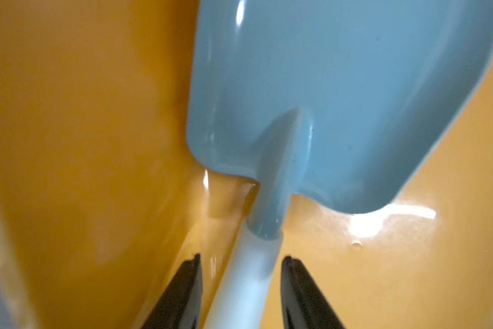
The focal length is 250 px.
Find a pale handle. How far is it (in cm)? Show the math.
Position in the image: (231, 328)
Edge pixels: (216, 293), (263, 307)
Size in the image = √((263 − 216)² + (307 − 293)²) = 49 px
Physical size ≈ 2.0 cm
Depth = focal length × physical size ÷ size in the image = 250 × 2.0 ÷ 49 = 10.2 cm
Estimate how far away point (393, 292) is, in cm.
12.8
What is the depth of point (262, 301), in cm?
10.4
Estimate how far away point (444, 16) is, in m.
0.077
